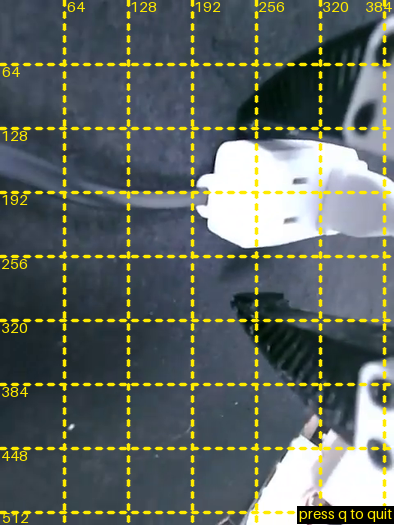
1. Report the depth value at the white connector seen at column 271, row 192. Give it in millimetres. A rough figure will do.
106 millimeters
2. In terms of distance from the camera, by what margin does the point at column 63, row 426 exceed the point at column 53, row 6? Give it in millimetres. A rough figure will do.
33 millimeters
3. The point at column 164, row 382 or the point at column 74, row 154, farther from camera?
the point at column 164, row 382
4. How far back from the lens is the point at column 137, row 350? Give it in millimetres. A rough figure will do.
115 millimeters
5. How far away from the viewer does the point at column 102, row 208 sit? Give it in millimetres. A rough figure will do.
91 millimeters
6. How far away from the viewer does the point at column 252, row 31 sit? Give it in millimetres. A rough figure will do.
105 millimeters
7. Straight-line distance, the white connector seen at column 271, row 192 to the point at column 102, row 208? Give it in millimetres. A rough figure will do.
47 millimeters
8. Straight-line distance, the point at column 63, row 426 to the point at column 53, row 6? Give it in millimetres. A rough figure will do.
102 millimeters
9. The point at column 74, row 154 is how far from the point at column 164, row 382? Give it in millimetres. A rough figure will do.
79 millimeters
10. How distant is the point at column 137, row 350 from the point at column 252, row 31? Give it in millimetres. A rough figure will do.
99 millimeters
